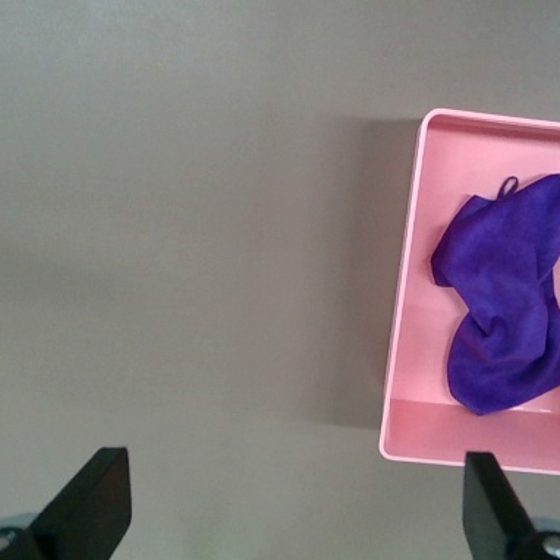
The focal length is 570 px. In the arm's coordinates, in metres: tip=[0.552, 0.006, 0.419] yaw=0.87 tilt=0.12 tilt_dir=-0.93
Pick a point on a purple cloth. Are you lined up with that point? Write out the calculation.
Purple cloth: at (499, 251)
Where the gripper would land: (336, 220)
Error right in the picture ≈ 0.159 m
Error up in the picture ≈ -0.027 m
Picture right, in the arm's axes = (cos(yaw), sin(yaw)) = (cos(0.87), sin(0.87)) = (0.645, 0.764)
Picture up, in the arm's axes = (-sin(yaw), cos(yaw)) = (-0.764, 0.645)
Move = error right × picture right + error up × picture up = 0.159 × (0.645, 0.764) + (-0.027) × (-0.764, 0.645) = (0.123, 0.104) m
Target = tip + move = (0.552, 0.006) + (0.123, 0.104) = (0.675, 0.110) m
Length of the move = √(0.123² + 0.104²) = 0.161 m
Lined up (within 0.02 m)? 0.161 ≥ 0.02, so no
